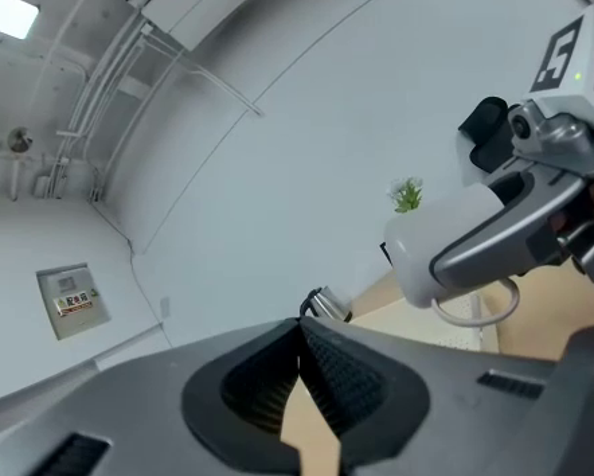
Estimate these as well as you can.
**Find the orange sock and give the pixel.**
I don't see any orange sock in this image.

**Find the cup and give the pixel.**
(x=421, y=237)

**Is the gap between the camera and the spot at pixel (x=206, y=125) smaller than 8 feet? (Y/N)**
Y

